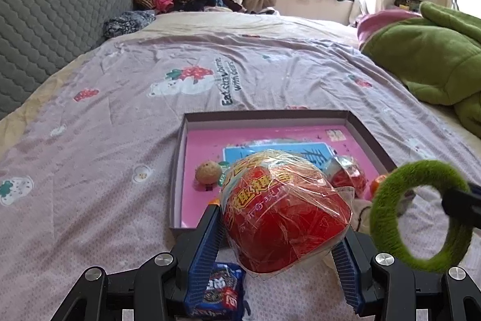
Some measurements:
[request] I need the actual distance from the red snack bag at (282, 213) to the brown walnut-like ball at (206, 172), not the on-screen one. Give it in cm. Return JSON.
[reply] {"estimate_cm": 23.3}
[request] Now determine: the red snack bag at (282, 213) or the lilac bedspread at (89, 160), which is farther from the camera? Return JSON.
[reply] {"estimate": "lilac bedspread"}
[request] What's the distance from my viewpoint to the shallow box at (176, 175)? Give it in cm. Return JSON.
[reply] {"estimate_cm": 30.2}
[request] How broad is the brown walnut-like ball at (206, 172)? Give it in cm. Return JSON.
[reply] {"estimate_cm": 3.6}
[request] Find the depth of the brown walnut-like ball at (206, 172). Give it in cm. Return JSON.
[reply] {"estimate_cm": 30.5}
